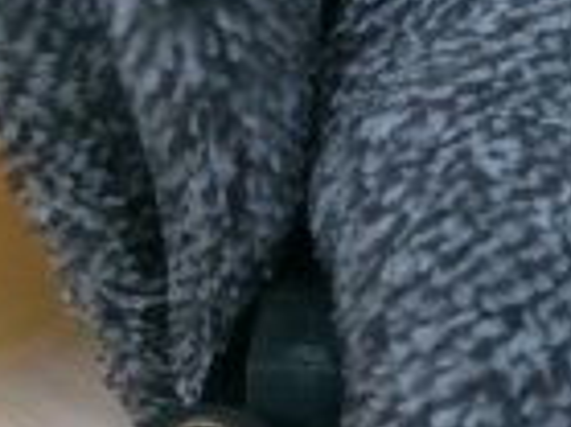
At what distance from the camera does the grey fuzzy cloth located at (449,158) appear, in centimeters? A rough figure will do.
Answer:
7
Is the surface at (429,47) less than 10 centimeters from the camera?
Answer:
Yes.
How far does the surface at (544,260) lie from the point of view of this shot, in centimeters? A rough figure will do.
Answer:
7
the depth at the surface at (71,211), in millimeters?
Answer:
91
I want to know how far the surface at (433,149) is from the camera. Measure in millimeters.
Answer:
75
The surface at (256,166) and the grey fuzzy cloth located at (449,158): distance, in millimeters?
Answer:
19
